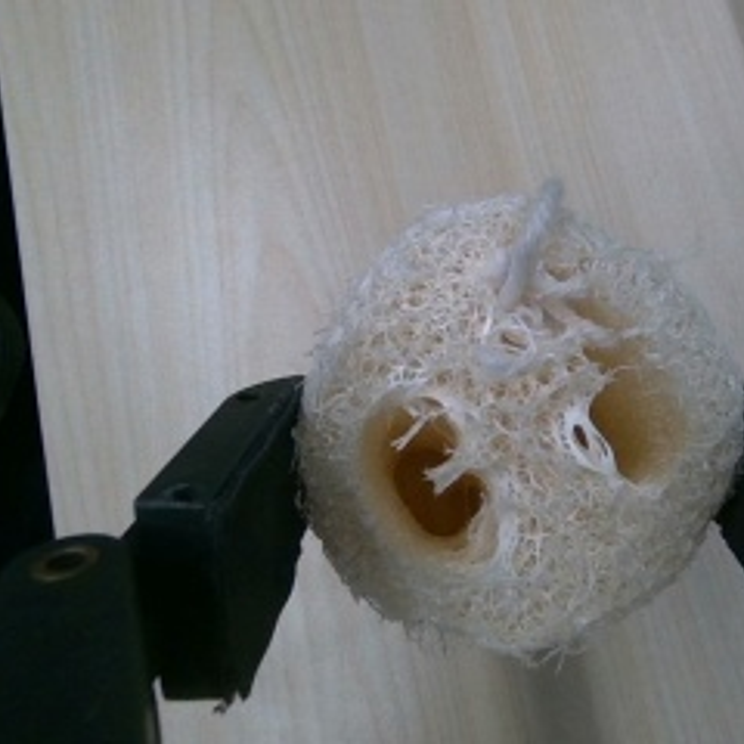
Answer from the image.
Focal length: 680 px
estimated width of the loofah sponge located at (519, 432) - 0.05 metres
